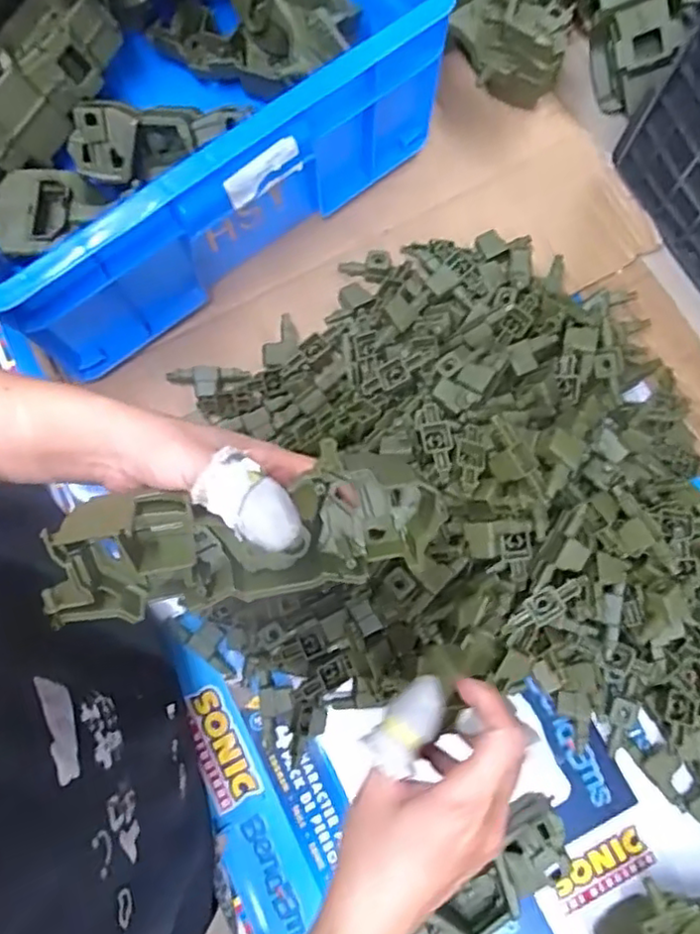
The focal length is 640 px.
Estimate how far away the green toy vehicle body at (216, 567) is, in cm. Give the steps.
Opposite edges: (44, 592), (445, 523)
Physical span ≈ 19.5 cm
Apparent span = √((445 − 44)² + (592 − 523)²) = 407 px
Depth = focal length × physical span ÷ apparent span = 640 × 19.5 ÷ 407 = 30.7 cm
